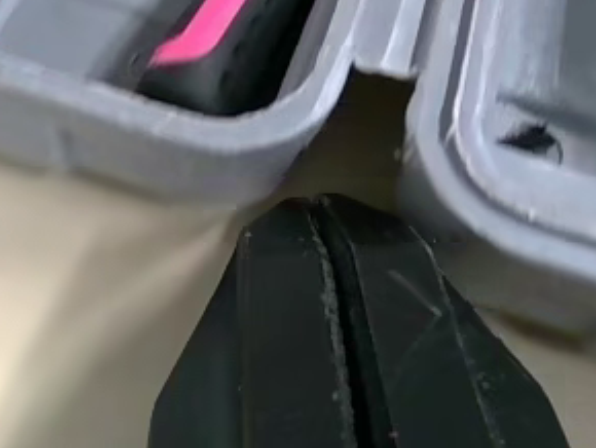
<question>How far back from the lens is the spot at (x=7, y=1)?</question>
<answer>approximately 10.3 centimeters</answer>
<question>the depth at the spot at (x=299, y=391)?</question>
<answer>approximately 6.3 centimeters</answer>
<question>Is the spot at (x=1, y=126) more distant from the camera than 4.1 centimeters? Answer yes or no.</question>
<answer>yes</answer>
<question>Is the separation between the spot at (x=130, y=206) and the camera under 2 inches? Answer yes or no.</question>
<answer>no</answer>
